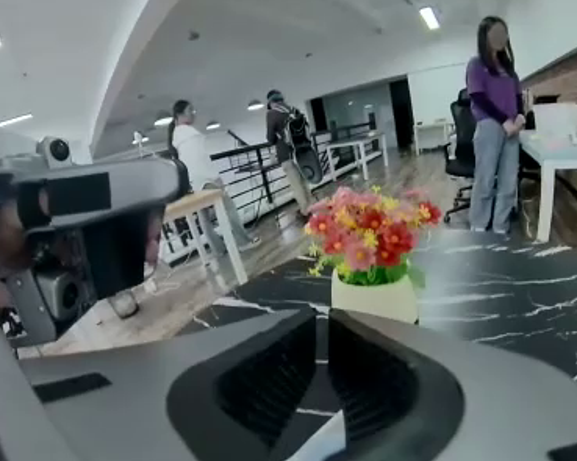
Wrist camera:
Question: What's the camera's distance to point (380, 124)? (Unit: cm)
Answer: About 481.2 centimeters

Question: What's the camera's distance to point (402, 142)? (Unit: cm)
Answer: About 486.4 centimeters

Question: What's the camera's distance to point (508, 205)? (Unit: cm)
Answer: About 129.6 centimeters

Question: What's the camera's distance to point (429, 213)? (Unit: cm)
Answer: About 22.3 centimeters

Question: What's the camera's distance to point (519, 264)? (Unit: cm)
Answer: About 29.8 centimeters

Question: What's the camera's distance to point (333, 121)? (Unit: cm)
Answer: About 515.8 centimeters

